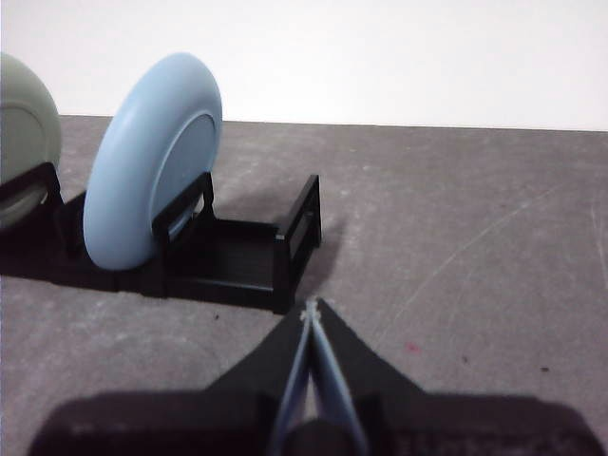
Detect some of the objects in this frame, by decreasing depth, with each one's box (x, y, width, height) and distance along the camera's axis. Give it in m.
1. black dish rack: [0, 162, 321, 152], 0.414 m
2. light blue plate: [84, 53, 138, 217], 0.310 m

